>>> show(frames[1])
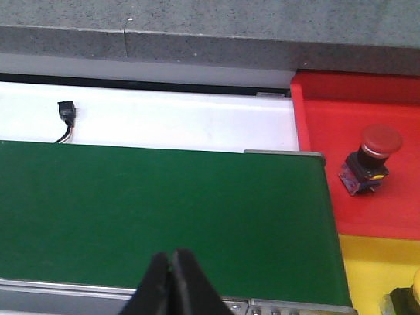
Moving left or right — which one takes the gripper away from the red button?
Left
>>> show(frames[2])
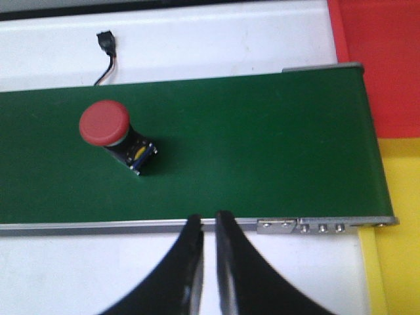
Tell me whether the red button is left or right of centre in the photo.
Left
